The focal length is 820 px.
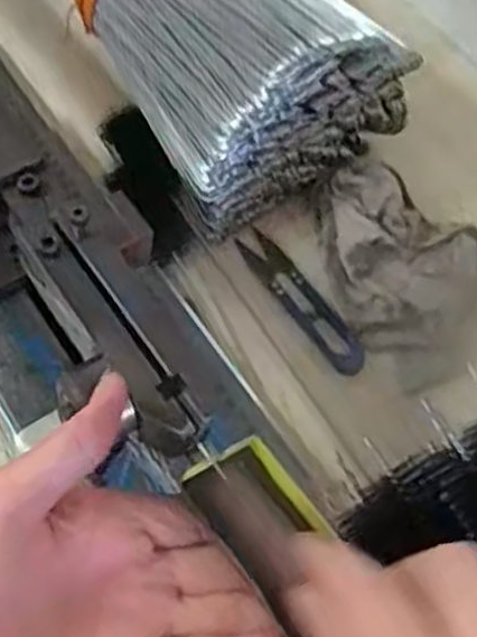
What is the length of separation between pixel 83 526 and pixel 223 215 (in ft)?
0.91

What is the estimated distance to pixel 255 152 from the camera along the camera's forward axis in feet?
1.64

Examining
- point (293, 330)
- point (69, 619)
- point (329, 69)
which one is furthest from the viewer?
point (293, 330)

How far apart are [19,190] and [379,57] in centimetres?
25.0

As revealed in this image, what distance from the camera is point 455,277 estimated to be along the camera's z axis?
1.757ft

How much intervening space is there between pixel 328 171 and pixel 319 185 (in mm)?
11

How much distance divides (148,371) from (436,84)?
42.9 centimetres

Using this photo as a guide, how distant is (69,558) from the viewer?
29.1 centimetres

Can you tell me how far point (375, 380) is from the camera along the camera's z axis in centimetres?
51.8

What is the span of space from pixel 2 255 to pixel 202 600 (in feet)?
0.82

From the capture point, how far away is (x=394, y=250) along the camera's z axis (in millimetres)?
527

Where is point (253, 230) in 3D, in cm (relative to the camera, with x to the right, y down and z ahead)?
(1.0, -6.0, 55.7)

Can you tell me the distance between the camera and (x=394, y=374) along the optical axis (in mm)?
520

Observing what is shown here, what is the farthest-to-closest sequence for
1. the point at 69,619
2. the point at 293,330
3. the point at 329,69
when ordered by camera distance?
the point at 293,330
the point at 329,69
the point at 69,619

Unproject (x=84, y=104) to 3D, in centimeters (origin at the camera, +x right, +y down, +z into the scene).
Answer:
(-11.2, -15.6, 58.6)

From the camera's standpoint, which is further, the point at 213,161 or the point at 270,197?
the point at 270,197

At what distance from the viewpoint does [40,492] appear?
28.1 centimetres

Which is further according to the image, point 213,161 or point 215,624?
point 213,161

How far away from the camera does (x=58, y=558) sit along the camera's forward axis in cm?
28.9

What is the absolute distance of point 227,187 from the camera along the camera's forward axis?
0.51 metres

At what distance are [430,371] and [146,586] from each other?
275 millimetres

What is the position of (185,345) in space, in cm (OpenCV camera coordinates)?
(-3.3, 1.6, 50.2)
